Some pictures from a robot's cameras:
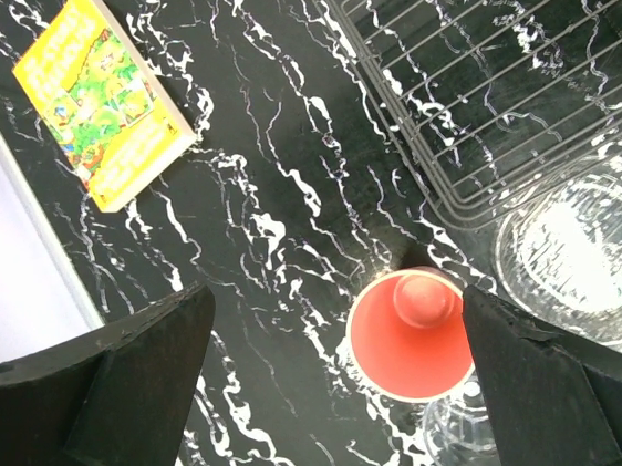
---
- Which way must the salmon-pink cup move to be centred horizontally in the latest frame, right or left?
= left
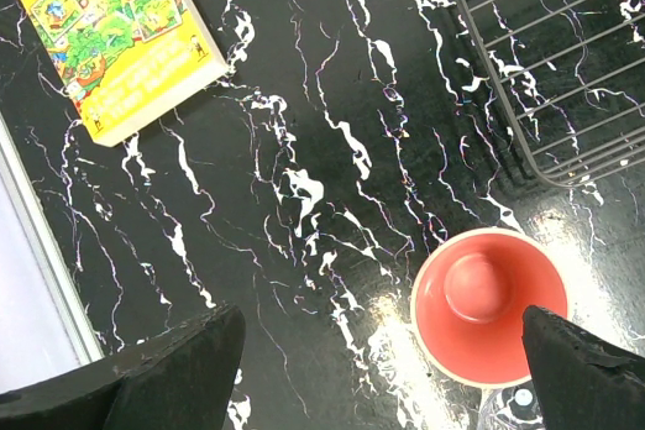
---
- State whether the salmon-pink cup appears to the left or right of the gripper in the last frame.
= right
